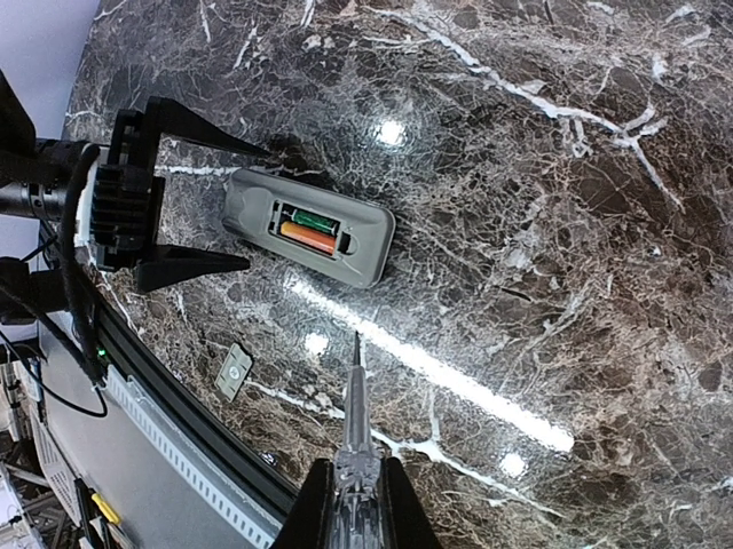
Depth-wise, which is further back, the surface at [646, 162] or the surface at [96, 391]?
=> Of the pair the surface at [646, 162] and the surface at [96, 391], the one farther out is the surface at [96, 391].
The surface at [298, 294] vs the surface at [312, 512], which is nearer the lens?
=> Of the surface at [298, 294] and the surface at [312, 512], the shallower in depth is the surface at [312, 512].
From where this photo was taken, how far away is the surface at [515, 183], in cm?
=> The distance from the camera to the surface at [515, 183] is 19.5 centimeters.
